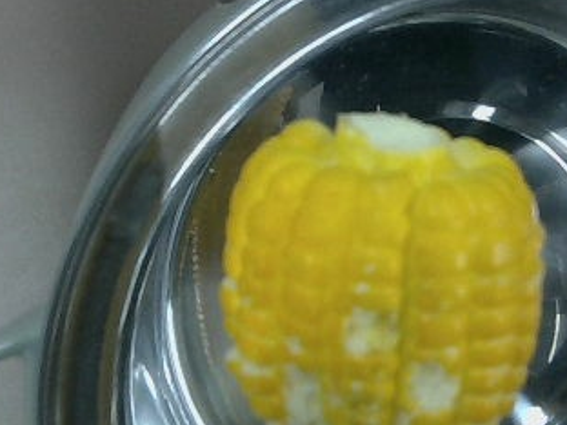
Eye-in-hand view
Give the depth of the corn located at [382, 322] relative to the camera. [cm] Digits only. 12.8
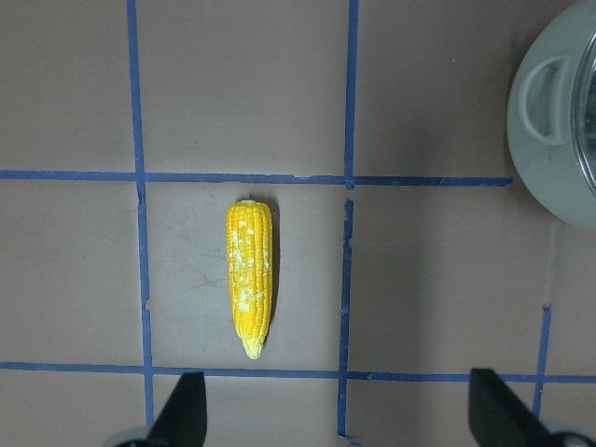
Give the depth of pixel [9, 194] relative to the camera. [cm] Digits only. 50.6
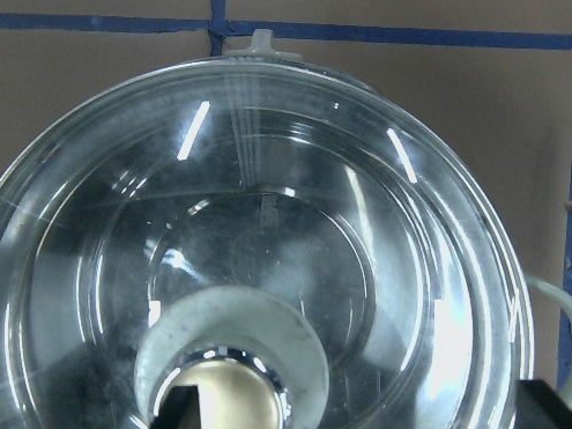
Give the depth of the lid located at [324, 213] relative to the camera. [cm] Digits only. 30.9
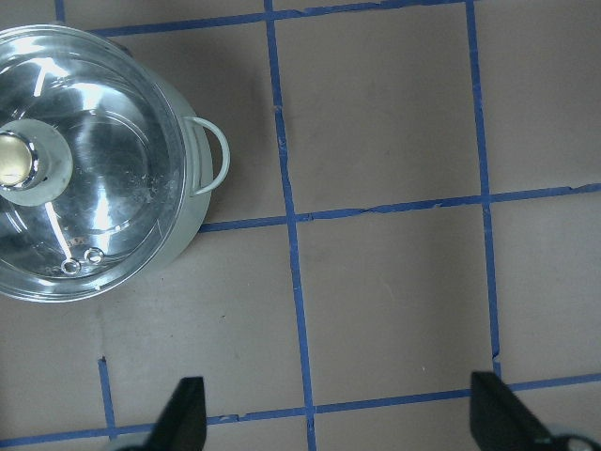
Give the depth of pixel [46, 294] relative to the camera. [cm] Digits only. 39.5
